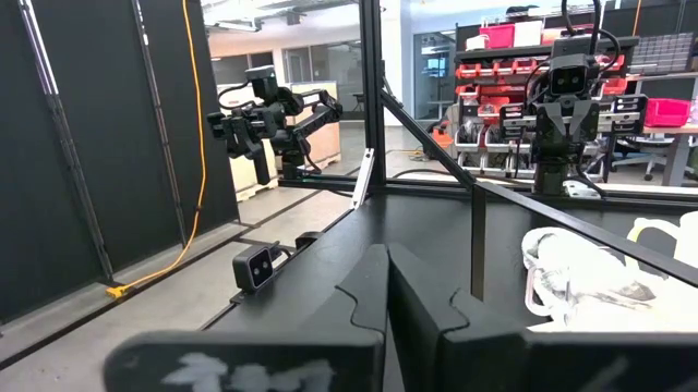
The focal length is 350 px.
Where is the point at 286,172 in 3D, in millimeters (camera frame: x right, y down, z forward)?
(-166, -67, 926)

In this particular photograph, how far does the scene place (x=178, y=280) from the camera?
7.312 feet

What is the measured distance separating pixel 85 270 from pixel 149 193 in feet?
1.881

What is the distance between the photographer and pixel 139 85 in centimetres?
215.6

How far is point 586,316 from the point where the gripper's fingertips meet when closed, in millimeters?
285

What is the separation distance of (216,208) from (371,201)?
87.97 inches

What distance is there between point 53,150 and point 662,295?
8.064 ft

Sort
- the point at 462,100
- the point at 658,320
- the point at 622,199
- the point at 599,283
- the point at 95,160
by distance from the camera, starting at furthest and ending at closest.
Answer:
the point at 462,100 > the point at 95,160 > the point at 622,199 > the point at 599,283 > the point at 658,320

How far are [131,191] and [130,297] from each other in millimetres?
652

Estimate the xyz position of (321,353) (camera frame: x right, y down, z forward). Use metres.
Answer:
(-0.003, 0.015, 0.035)

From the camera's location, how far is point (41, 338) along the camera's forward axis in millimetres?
1802

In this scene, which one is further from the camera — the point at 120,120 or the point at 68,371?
the point at 120,120

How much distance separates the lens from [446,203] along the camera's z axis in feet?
2.390

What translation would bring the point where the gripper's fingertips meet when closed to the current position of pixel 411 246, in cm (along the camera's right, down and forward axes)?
(8.6, 5.7, 44.2)

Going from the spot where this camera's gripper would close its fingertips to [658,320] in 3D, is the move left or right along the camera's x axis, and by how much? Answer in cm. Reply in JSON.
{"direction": "right", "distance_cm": 24.3}

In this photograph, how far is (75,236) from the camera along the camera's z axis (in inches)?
78.49

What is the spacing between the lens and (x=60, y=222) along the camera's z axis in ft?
6.330

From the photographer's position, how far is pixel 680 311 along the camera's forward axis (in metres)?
0.294

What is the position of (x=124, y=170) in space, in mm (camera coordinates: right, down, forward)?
(-1387, -171, 2161)

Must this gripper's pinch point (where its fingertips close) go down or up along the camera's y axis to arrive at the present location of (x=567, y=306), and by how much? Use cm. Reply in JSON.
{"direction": "down", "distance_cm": 9.0}

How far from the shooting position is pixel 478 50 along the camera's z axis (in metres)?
2.101

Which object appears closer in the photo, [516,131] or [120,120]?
[516,131]

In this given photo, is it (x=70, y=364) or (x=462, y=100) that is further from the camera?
(x=462, y=100)

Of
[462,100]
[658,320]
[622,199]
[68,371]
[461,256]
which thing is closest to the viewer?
[658,320]

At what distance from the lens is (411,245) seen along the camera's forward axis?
0.555 metres

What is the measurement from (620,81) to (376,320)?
2.419 meters

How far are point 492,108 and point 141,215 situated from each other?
2.354 m
